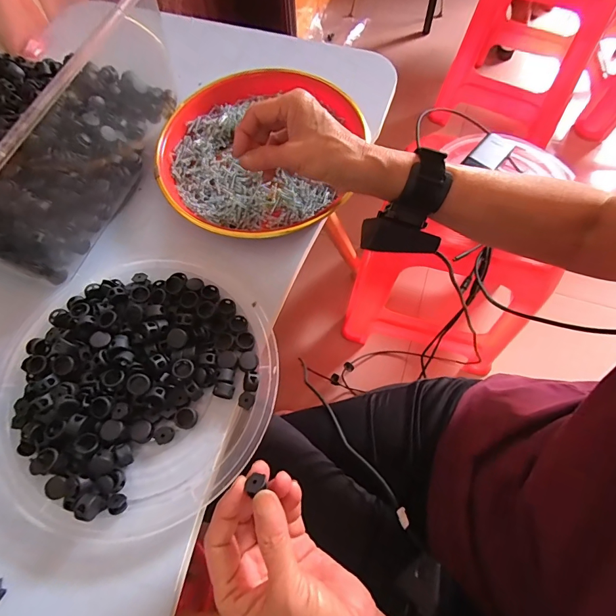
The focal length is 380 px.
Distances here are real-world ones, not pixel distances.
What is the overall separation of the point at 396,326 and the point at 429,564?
2.227 feet

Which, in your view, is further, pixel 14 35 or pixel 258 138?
pixel 14 35

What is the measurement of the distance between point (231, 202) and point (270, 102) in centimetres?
10.7

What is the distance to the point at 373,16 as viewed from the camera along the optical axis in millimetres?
1563

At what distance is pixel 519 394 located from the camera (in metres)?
0.356

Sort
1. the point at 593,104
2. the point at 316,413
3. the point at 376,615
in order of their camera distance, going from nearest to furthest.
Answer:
the point at 376,615, the point at 316,413, the point at 593,104

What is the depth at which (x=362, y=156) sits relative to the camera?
11.97 inches

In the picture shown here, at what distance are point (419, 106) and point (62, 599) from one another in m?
1.929

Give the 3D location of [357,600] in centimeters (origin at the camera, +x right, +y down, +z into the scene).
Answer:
(3.0, 17.7, 22.8)

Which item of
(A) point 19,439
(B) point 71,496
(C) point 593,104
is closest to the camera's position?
(B) point 71,496

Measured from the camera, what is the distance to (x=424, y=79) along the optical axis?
5.274 feet

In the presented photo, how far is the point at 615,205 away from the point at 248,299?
298 millimetres

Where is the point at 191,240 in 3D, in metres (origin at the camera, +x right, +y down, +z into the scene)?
(-0.120, -0.070, 0.389)

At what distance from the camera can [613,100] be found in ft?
4.069

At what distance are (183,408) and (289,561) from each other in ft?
0.480

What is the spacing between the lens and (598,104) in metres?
1.256

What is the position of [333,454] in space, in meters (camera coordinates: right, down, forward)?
(0.029, 0.169, 0.434)

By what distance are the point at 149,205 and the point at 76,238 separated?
0.083 m

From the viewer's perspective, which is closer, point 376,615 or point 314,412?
point 376,615

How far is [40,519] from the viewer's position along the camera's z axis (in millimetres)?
277

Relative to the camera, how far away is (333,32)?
59.79 inches

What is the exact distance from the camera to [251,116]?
1.063 feet

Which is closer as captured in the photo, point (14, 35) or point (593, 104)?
point (14, 35)
